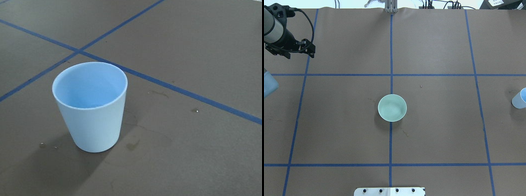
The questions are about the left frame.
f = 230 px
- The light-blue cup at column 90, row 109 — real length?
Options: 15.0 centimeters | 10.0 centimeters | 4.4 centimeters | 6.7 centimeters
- 10.0 centimeters
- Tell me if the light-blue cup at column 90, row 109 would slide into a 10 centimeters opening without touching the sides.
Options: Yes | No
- Yes
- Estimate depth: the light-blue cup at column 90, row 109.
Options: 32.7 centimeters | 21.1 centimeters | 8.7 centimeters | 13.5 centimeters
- 21.1 centimeters
